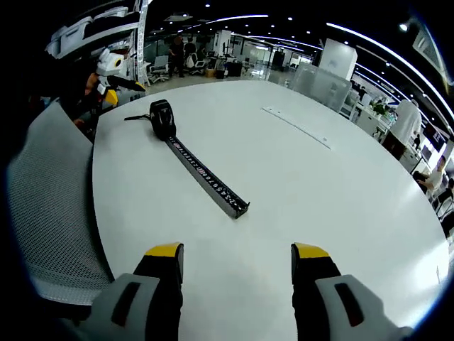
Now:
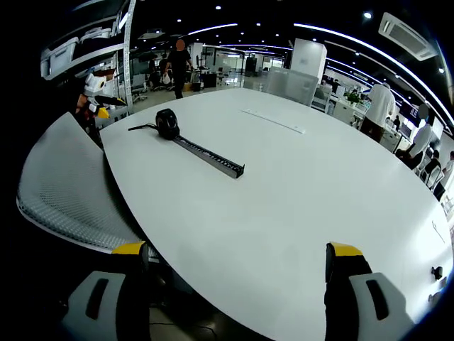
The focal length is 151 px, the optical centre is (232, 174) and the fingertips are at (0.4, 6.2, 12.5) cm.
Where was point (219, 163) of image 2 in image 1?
[215, 191]
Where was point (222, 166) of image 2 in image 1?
[218, 197]
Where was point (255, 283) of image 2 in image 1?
out of view
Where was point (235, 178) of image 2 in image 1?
[234, 218]
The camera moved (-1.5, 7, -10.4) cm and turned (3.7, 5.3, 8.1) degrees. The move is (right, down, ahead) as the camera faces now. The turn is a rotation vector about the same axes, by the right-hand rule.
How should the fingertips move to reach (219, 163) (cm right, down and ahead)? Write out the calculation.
Same point in image 1: (215, 191)
Lens distortion: small
Corrected for the turn = (215, 191) rotated by (-3.7, -5.3, -8.1) degrees = (204, 205)
Parallax in y = 205 − 163 = 42 px
Pixels from centre = 205 − 174 = 31 px
Depth = (focal length × move down − pixels from centre × move ahead) / parallax = (151 × 7 − 31 × (-10.4)) / 42 = (1057 − (-322.4)) / 42 = 1379.4 / 42 = 32.8 cm
Right of the camera = (x − centre x) × depth / focal length = (219 − 232) × 32.8 / 151 = -2.8 cm
Down from the camera = (y − centre y) × depth / focal length = (163 − 174) × 32.8 / 151 = -2.4 cm
Offset = (right, down, depth) − fingertips = (-2.8, -2.4, 32.8) − (0.4, 6.2, 12.5) = (-3.2, -8.6, 20.3) cm
Would closing now pinch that exact spot? no
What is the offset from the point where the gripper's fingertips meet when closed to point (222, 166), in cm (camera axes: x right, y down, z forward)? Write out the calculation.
Same point in image 1: (218, 197)
Lens distortion: small
Corrected for the turn = (218, 197) rotated by (-3.7, -5.3, -8.1) degrees = (208, 210)
Parallax in y = 210 − 166 = 44 px
Pixels from centre = 210 − 174 = 36 px
Depth = (focal length × move down − pixels from centre × move ahead) / parallax = (151 × 7 − 36 × (-10.4)) / 44 = (1057 − (-374.4)) / 44 = 1431.4 / 44 = 32.5 cm
Right of the camera = (x − centre x) × depth / focal length = (222 − 232) × 32.5 / 151 = -2.2 cm
Down from the camera = (y − centre y) × depth / focal length = (166 − 174) × 32.5 / 151 = -1.7 cm
Offset = (right, down, depth) − fingertips = (-2.2, -1.7, 32.5) − (0.4, 6.2, 12.5) = (-2.6, -7.9, 20.0) cm
Would closing now pinch that exact spot? no
